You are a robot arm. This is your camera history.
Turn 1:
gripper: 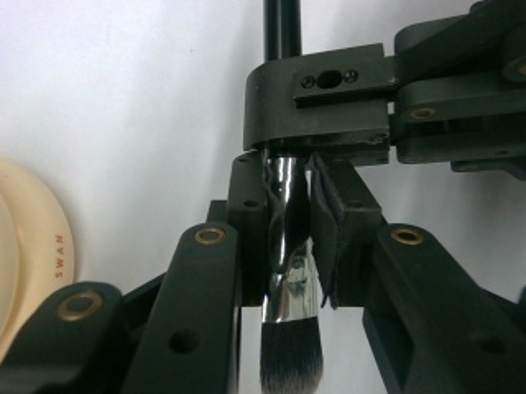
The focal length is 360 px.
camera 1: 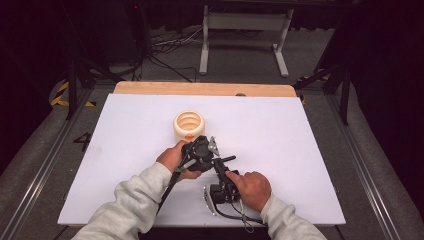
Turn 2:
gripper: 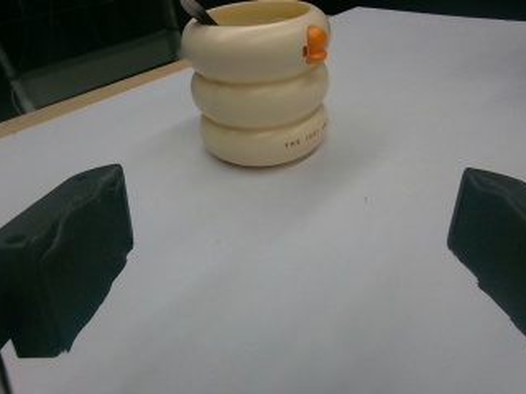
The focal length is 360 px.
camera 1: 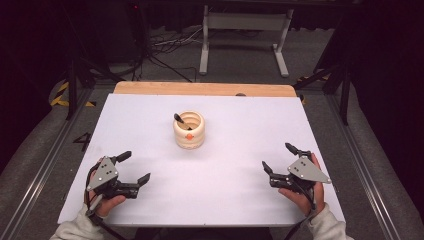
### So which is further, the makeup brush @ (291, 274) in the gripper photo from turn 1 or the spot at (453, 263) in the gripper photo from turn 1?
The makeup brush @ (291, 274) in the gripper photo from turn 1.

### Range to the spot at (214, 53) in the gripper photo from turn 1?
Approx. 17.4 cm.

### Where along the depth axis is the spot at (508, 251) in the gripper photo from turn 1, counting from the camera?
Approx. 14.9 cm.

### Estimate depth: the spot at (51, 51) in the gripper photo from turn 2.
Approx. 148.9 cm.

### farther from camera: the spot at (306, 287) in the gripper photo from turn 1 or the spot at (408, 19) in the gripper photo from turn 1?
The spot at (408, 19) in the gripper photo from turn 1.

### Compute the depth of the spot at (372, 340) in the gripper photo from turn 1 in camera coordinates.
Approx. 7.9 cm.

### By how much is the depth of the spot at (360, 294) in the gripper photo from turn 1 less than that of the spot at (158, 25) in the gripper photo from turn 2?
165.5 cm.

